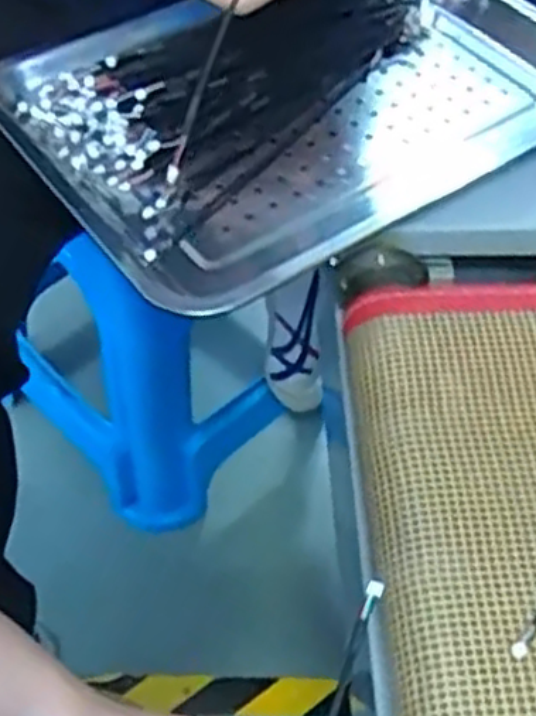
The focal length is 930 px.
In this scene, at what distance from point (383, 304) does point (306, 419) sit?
0.609 metres

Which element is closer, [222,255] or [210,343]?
[222,255]

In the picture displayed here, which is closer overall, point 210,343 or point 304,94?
point 304,94

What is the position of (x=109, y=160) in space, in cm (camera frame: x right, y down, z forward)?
(-10.7, -13.3, 64.4)

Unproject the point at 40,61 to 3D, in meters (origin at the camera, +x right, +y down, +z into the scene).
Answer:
(-0.164, -0.212, 0.689)

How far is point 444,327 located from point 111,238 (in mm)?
215

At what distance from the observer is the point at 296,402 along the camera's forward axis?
110.6 cm

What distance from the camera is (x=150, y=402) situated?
103.4 cm

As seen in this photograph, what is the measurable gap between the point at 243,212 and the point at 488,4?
288mm

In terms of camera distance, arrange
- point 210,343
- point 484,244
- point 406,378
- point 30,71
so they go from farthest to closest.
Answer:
point 210,343
point 30,71
point 484,244
point 406,378

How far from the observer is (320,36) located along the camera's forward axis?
72.6 centimetres

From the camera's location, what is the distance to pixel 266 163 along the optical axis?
65.3cm

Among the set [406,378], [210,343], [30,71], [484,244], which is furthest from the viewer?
[210,343]

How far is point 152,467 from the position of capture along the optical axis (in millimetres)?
1100

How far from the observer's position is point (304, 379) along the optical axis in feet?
3.483

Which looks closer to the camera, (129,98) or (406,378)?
(406,378)

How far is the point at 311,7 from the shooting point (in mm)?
741

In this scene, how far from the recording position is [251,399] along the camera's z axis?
3.606 ft

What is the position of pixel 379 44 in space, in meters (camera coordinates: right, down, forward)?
(0.087, -0.241, 0.733)

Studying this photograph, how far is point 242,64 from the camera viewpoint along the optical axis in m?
0.699

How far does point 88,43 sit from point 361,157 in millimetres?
219

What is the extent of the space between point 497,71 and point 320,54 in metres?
0.134

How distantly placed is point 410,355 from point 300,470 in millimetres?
645
